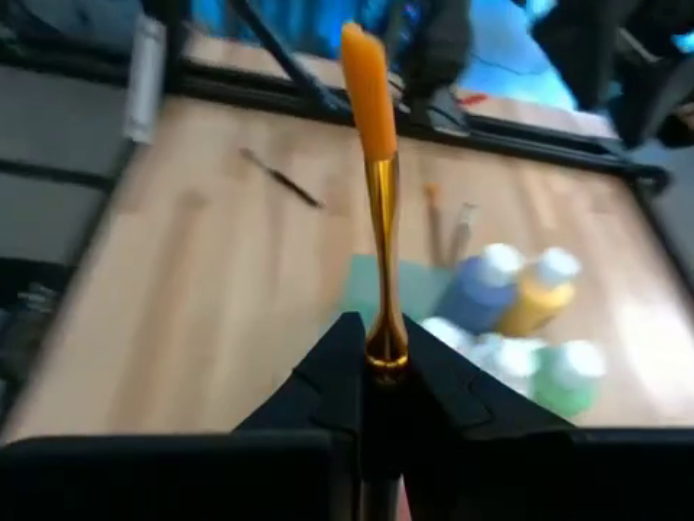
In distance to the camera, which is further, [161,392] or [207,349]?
[207,349]

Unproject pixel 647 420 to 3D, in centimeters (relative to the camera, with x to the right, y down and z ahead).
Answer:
(30.9, 16.5, 48.7)

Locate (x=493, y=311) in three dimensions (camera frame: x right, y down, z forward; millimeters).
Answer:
(114, 40, 367)

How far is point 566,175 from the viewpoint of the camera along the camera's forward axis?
29.18 inches

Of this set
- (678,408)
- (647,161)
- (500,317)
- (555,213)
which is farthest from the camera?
(647,161)

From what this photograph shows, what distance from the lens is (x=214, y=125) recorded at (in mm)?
642

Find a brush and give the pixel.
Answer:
(379,217)

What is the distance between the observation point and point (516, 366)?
11.63 inches

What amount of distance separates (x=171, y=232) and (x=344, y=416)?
491 millimetres

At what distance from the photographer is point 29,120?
1735 mm

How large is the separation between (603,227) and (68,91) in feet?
6.672

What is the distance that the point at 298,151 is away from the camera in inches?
25.30

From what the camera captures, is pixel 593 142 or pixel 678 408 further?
pixel 593 142

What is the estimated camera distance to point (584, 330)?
0.546m

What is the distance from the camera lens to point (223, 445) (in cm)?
3.5

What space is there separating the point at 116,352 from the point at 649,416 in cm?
53.0

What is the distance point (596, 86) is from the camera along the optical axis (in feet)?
0.807

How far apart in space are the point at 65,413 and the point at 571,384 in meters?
0.383
